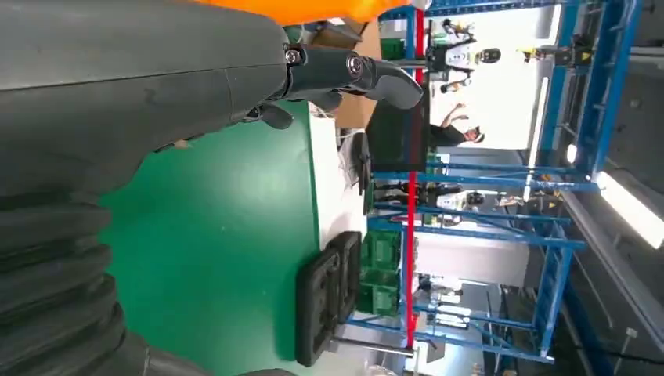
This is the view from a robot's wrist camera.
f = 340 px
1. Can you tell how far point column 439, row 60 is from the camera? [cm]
That's 320.9 centimetres.
